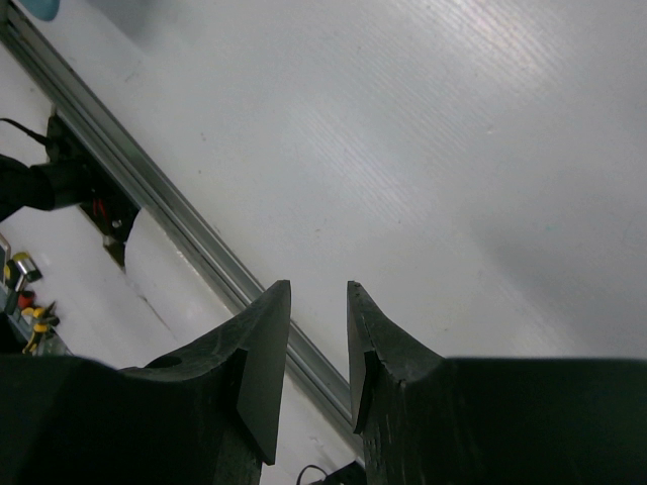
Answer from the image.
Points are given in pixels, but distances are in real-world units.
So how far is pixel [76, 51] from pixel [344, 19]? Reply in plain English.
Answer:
Estimated: 15.2 inches.
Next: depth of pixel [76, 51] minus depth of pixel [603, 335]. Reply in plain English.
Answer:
It's 8.5 inches deeper.
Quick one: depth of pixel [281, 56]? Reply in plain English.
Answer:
13.4 inches or so.
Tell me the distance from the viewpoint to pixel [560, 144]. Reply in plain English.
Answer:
Close to 10.0 inches.
